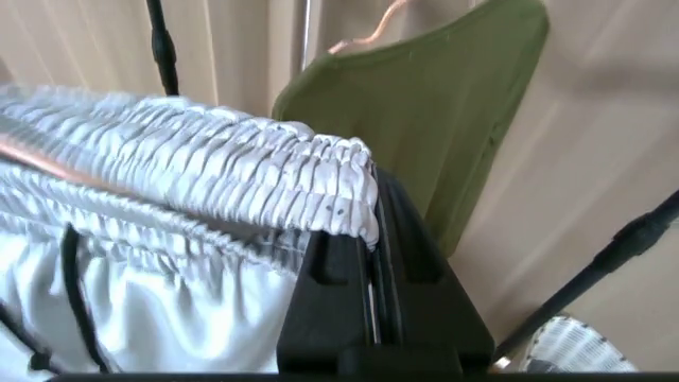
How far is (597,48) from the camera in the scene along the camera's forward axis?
510 millimetres

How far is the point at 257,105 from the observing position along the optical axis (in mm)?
789

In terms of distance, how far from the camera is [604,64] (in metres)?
0.522

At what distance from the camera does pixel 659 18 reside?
0.463 m

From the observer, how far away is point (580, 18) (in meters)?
0.491

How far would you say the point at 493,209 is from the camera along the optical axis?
2.619 feet

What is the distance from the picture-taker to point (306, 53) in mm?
661
